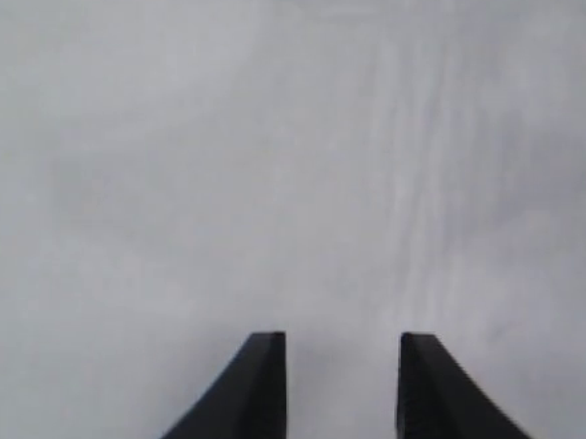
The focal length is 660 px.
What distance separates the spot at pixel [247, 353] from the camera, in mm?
Roughly 107 mm
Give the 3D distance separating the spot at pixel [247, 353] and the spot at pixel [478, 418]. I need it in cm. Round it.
Roughly 4 cm
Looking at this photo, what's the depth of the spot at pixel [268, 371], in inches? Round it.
Roughly 4 in
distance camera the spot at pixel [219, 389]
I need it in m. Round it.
Roughly 0.10 m
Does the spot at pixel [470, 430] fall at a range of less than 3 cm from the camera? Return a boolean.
False
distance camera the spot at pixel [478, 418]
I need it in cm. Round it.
Roughly 9 cm
